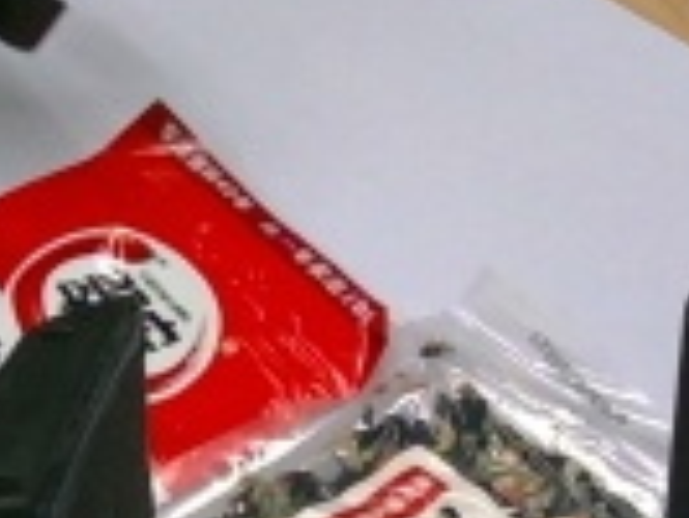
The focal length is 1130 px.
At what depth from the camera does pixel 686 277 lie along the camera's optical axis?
0.414m

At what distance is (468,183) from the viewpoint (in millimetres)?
452

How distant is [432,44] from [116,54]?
5.83 inches

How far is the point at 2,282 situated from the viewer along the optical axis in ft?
1.281

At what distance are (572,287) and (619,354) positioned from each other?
36 mm

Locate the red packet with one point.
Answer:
(2, 323)

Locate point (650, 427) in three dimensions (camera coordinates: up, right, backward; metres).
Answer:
(-0.053, 0.095, -0.352)

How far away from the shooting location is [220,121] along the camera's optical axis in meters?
0.481

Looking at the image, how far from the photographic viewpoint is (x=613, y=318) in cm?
39.3

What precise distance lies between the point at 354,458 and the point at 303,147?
178 mm

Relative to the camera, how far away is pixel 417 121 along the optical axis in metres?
0.487

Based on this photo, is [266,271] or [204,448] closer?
[204,448]

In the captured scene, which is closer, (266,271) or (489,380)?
(489,380)

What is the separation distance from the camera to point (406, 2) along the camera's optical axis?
0.569m

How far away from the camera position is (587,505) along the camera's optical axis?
31.5cm

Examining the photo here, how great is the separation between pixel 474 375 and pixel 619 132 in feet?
0.571

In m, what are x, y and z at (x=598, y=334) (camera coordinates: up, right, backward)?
(-0.026, 0.086, -0.386)

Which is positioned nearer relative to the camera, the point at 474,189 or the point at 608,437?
the point at 608,437
